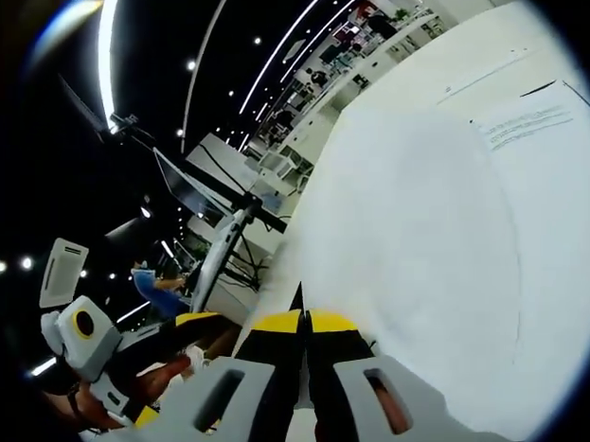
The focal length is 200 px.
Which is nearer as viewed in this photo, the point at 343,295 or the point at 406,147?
the point at 343,295

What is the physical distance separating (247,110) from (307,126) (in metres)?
3.597

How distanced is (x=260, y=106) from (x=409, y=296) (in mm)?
6100

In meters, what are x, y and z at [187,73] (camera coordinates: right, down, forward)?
(-1.710, -2.328, 2.160)

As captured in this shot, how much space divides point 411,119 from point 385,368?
38.4 centimetres

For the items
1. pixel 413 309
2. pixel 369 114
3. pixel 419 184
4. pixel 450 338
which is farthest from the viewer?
pixel 369 114

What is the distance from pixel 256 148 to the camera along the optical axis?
523.5 centimetres

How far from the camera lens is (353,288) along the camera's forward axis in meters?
0.203

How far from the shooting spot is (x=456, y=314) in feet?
0.295

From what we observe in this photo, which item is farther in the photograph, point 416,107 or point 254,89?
point 254,89

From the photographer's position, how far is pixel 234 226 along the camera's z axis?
0.375 m

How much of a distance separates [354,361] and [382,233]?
0.591 feet

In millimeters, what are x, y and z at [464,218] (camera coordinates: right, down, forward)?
(141, -3, 123)

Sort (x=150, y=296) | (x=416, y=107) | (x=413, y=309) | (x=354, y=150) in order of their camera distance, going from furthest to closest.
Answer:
(x=150, y=296), (x=354, y=150), (x=416, y=107), (x=413, y=309)

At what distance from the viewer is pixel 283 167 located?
3.168 m

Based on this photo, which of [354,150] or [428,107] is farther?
[354,150]

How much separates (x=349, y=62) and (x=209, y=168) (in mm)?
4493

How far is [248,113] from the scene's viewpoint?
5080 mm

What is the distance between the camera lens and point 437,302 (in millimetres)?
111

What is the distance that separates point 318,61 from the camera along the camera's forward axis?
13.749 ft

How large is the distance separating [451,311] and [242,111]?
6049 mm

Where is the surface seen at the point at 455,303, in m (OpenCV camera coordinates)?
(0.110, 0.057, 0.097)

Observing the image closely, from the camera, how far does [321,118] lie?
2.203m
